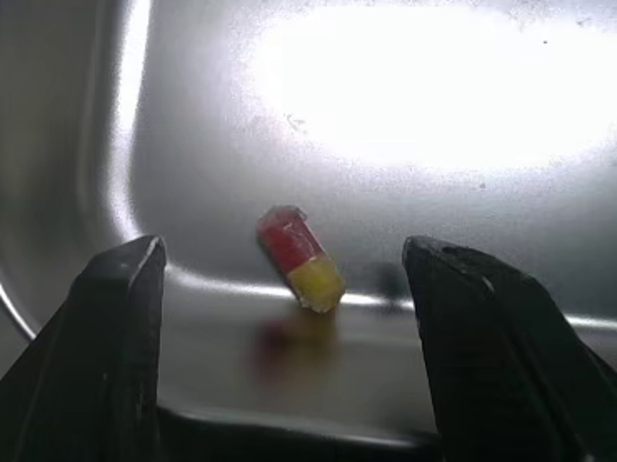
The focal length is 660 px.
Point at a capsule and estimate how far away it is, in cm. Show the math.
Position in the image: (316, 281)
Edges: (271, 211), (331, 307)
Apparent span = sqrt((331 - 271)^2 + (307 - 211)^2) = 113 px
Real span: about 1.9 cm
Depth = focal length * real span / apparent span = 660 * 1.9 / 113 = 11.1 cm
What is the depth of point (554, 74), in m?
0.118
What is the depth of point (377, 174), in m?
0.118
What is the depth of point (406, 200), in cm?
11.7
